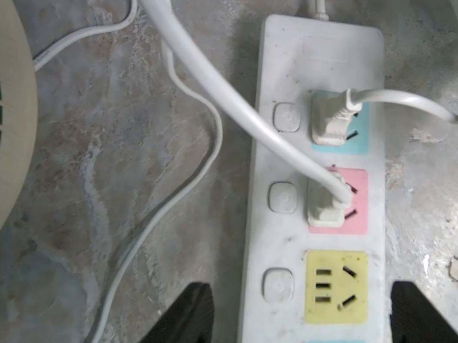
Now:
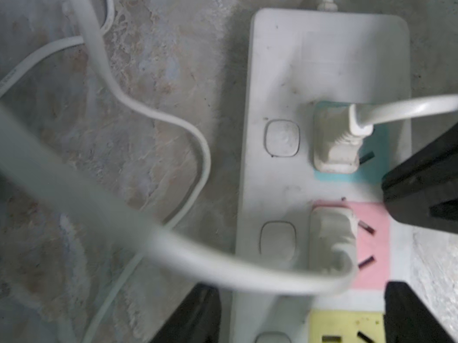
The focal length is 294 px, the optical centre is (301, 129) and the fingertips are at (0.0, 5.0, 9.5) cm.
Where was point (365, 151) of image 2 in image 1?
[351, 129]
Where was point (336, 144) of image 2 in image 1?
[333, 119]
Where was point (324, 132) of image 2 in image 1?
[322, 111]
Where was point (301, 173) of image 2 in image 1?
[301, 145]
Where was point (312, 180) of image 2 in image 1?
[310, 150]
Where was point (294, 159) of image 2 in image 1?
[296, 134]
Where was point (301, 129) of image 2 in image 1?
[302, 110]
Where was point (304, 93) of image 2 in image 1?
[303, 82]
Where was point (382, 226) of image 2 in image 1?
[362, 187]
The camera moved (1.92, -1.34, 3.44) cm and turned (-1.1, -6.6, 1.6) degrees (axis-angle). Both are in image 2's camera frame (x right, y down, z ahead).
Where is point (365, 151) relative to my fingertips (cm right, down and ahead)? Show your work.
In image 1: (351, 129)
Lens distortion: small, but non-square pixels can throw off triangulation
Depth ≈ 13.3 cm
Right of the camera = (x − centre x) × depth ÷ focal length = (365 − 301) × 13.3 ÷ 294 = 2.9 cm
Down from the camera = (y − centre y) × depth ÷ focal length = (151 − 129) × 13.3 ÷ 294 = 1.0 cm
From the fingertips = (right, down, depth) − fingertips = (2.9, 1.0, 13.3) − (0.0, 5.0, 9.5) = (2.9, -4.0, 3.8) cm
Would closing now pinch that exact spot? no
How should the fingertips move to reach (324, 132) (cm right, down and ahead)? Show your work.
In image 1: (322, 111)
Lens distortion: small
Without the rotation = (322, 111) rotated by (1.1, 6.6, -1.6) degrees = (356, 104)
Shift in x = 356 − 324 = 32 px
Pixels from centre = 356 − 301 = 55 px
Depth = (focal length × move right − pixels from centre × move ahead) ÷ shift = (294 × 1.92 − 55 × 3.44) ÷ 32 = (564.48 − 189.2) ÷ 32 = 375.28 ÷ 32 = 11.7 cm
Right of the camera = (x − centre x) × depth ÷ focal length = (324 − 301) × 11.7 ÷ 294 = 0.9 cm
Down from the camera = (y − centre y) × depth ÷ focal length = (132 − 129) × 11.7 ÷ 294 = 0.1 cm
From the fingertips = (right, down, depth) − fingertips = (0.9, 0.1, 11.7) − (0.0, 5.0, 9.5) = (0.9, -4.9, 2.2) cm
Would closing now pinch that exact spot? no
